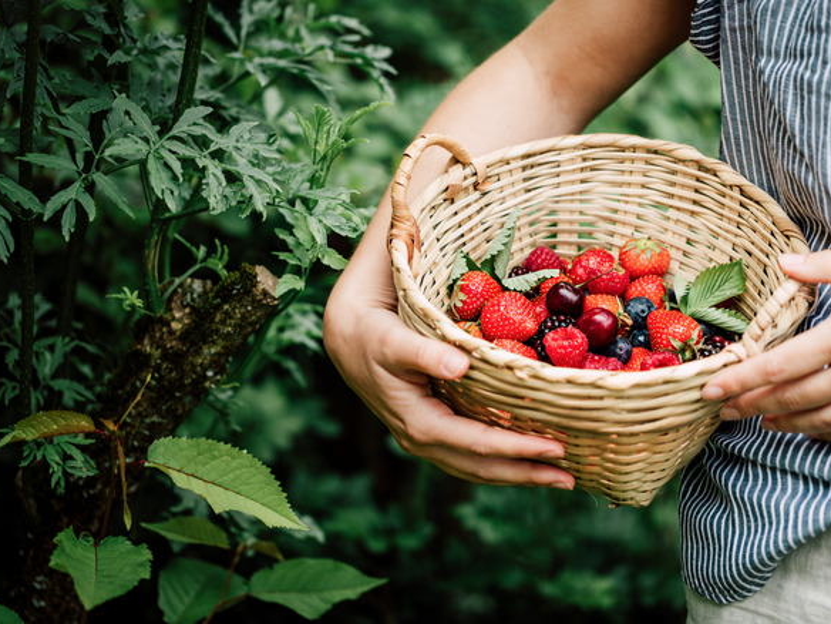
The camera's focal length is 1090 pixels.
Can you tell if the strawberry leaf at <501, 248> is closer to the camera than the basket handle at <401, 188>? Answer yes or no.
No.
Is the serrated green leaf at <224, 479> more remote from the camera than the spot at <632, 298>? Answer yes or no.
No.
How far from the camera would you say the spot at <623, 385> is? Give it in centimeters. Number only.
49.6
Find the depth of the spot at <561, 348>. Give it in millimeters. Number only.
626
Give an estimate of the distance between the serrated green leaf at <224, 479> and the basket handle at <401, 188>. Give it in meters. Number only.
0.176
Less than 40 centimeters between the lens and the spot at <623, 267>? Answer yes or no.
No.
